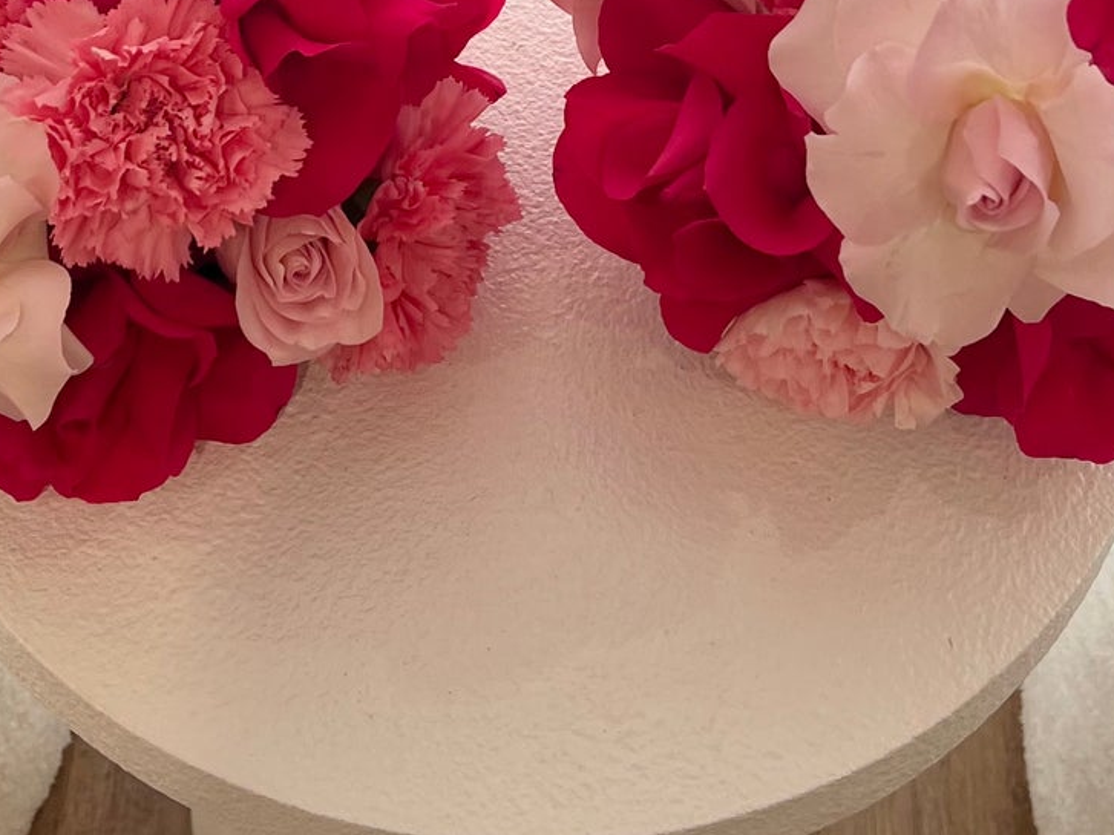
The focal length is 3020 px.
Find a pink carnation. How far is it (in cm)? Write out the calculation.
Pixel: (149, 124)
Endpoints: (49, 2), (235, 229)
Size in the image = sqrt((235 - 49)^2 + (229 - 2)^2) = 293 px
Physical size ≈ 8.1 cm
Depth = focal length * physical size / size in the image = 3020 * 8.1 / 293 = 83.5 cm
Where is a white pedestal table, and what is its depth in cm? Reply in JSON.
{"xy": [527, 605], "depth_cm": 93.5}
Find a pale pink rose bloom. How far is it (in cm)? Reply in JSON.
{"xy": [982, 143], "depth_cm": 78.9}
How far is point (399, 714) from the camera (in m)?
0.912
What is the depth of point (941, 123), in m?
0.799
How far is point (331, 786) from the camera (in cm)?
89.5
